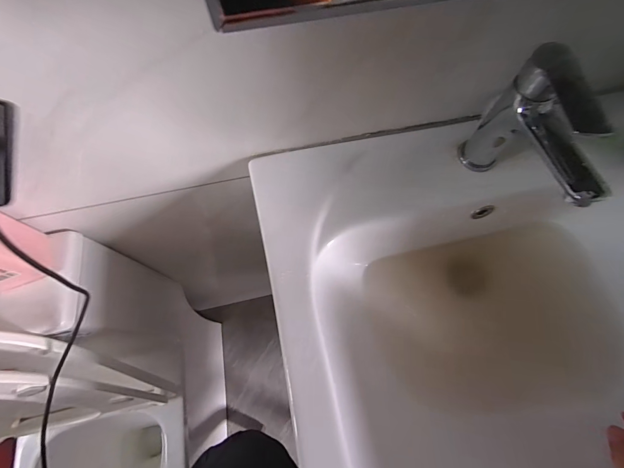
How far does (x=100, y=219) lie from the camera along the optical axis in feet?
1.558

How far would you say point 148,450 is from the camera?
2.902 feet

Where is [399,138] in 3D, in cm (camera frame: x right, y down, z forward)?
(12.3, -13.3, 41.8)

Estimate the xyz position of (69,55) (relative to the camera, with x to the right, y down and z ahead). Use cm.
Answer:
(-19.3, -14.2, 24.6)

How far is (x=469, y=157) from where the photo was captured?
39.4 centimetres

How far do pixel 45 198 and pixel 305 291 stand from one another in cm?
36.1

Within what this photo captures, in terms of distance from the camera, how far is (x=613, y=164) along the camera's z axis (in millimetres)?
397

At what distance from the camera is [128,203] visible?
1.525 feet

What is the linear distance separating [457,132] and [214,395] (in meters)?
0.977

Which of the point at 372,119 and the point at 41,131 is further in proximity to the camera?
the point at 372,119

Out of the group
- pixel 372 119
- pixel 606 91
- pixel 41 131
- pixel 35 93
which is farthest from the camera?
pixel 606 91

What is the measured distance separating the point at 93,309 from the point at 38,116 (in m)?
0.313

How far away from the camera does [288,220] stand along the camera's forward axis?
0.371 metres

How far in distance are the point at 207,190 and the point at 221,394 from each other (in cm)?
71.1

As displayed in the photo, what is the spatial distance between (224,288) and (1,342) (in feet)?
2.573

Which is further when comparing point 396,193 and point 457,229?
point 457,229

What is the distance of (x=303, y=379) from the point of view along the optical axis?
306 millimetres

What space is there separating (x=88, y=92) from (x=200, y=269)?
951 mm

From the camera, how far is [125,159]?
1.223ft

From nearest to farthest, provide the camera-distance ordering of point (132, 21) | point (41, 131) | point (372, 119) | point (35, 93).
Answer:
point (132, 21) < point (35, 93) < point (41, 131) < point (372, 119)

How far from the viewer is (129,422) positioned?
88.3cm

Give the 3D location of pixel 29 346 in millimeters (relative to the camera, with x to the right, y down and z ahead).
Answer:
(-365, 146, 410)

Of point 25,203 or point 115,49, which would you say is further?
point 25,203
